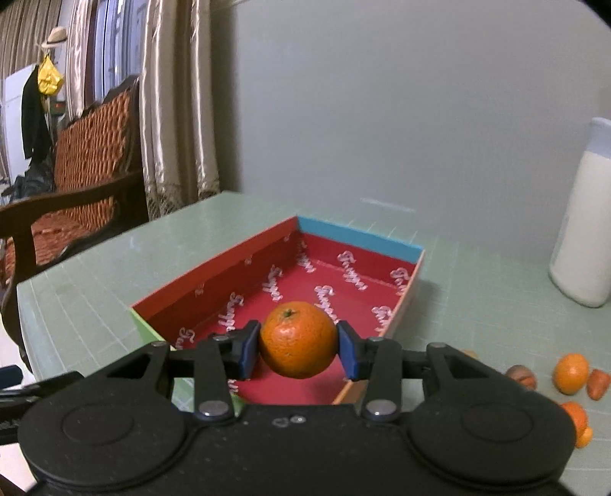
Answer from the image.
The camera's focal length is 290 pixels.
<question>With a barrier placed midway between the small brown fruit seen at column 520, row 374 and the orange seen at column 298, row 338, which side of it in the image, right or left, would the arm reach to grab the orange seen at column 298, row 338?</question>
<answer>left</answer>
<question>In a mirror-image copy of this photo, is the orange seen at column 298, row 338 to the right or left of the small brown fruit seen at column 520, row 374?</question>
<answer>right</answer>
